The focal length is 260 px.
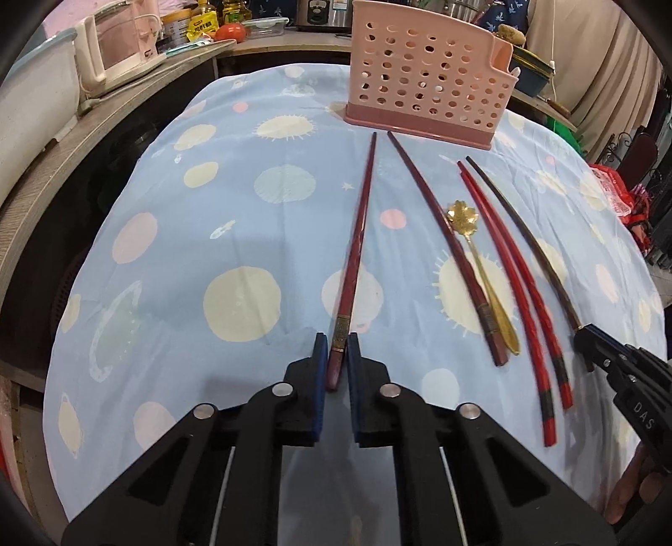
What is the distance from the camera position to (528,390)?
0.116 meters

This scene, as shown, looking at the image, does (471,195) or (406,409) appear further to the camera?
(471,195)

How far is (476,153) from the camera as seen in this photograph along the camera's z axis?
244 millimetres

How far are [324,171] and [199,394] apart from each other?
0.183 meters

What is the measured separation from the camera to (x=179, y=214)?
17.1 cm

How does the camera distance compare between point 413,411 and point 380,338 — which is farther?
point 380,338

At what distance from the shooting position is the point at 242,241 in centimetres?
16.1

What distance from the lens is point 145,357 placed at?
0.113 meters

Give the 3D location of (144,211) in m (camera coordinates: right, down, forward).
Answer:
(-0.165, -0.053, 0.172)

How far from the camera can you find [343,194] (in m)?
0.189

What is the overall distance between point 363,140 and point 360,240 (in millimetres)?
131

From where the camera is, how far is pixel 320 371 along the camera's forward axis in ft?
0.304

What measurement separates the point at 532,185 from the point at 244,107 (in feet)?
1.201

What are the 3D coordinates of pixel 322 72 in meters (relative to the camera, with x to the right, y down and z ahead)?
(-0.022, -0.308, 0.310)

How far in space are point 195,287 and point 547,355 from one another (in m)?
0.238

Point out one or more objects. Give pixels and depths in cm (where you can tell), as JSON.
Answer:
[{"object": "dark red chopstick", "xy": [358, 244], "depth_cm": 16.5}, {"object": "gold spoon", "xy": [463, 218], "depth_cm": 17.3}, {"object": "pink perforated utensil holder", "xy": [423, 80], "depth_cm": 19.6}, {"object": "white kettle", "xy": [114, 51]}, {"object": "blue spotted tablecloth", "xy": [177, 235], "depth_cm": 16.0}]

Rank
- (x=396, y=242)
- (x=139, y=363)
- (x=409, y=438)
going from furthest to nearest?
(x=396, y=242)
(x=139, y=363)
(x=409, y=438)

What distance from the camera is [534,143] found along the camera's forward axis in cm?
28.5
